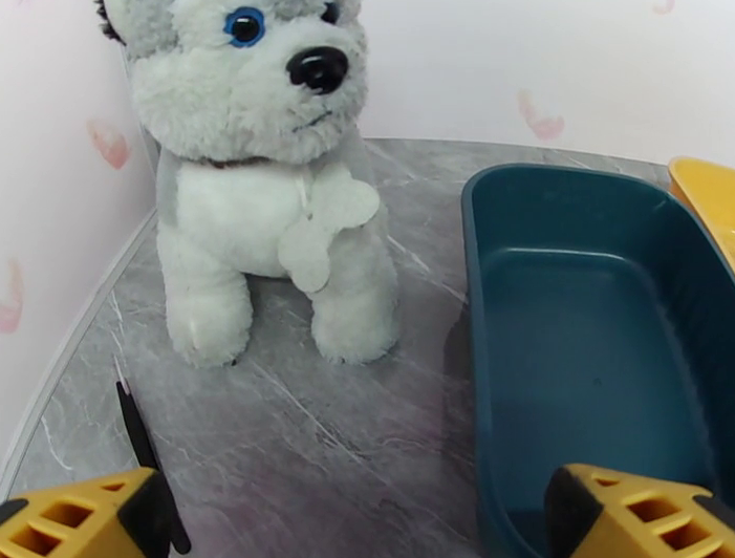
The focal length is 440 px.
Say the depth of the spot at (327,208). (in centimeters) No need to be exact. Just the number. 18
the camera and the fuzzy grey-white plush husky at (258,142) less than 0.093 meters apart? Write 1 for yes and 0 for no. 0
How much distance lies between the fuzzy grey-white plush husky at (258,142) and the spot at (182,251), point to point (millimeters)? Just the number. 88
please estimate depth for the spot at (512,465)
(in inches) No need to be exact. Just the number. 7
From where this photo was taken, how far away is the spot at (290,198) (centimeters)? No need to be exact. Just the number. 18
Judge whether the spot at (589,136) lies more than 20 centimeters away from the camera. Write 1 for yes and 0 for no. 1
